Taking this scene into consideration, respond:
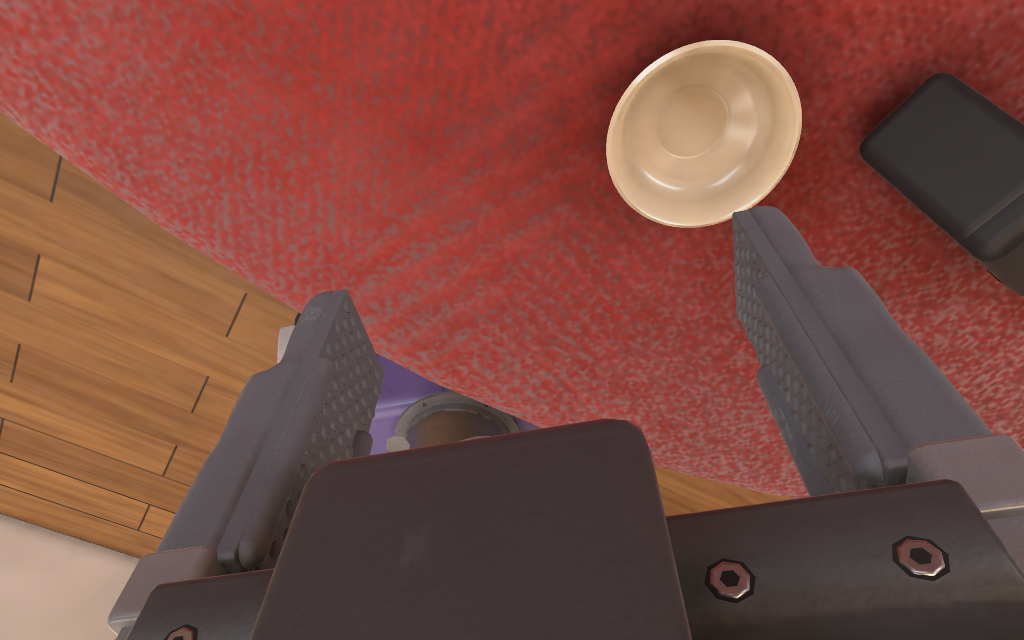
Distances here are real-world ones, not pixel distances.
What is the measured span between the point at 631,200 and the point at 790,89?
85 millimetres

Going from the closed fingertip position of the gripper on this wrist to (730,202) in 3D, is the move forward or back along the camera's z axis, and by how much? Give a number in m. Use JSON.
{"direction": "forward", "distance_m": 0.169}

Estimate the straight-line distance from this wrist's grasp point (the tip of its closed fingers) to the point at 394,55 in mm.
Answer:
210

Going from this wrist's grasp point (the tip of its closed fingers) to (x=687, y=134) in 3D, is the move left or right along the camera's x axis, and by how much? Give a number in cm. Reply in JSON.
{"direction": "right", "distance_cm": 8.2}

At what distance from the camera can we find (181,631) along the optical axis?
0.074 meters

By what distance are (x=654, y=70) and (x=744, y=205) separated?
3.29 inches

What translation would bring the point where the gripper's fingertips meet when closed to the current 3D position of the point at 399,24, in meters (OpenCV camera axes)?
(-0.061, -0.135, 0.148)

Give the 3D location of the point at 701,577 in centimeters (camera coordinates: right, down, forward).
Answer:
(1.9, 2.6, 6.5)

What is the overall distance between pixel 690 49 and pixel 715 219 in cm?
8.5

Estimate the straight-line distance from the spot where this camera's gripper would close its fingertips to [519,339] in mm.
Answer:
257

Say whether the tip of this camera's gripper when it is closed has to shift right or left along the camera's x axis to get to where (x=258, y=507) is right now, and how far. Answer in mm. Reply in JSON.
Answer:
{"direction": "left", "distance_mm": 48}

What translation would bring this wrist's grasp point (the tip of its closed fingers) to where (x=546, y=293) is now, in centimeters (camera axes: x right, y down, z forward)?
(1.3, -1.1, 23.5)

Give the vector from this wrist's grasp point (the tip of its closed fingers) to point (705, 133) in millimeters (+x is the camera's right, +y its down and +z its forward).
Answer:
(91, -90, 169)

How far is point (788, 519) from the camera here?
68 mm

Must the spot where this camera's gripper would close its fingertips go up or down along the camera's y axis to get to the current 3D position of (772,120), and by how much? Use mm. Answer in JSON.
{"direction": "up", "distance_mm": 91}

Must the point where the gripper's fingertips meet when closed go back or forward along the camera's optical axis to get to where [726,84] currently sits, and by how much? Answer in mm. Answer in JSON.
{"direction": "forward", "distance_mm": 152}

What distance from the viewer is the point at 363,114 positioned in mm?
331

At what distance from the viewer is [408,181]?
0.352 metres

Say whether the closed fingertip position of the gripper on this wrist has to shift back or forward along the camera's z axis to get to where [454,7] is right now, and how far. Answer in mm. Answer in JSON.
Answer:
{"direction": "forward", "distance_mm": 143}

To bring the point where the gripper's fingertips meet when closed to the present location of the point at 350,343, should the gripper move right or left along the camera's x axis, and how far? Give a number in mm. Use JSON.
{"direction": "left", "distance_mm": 45}
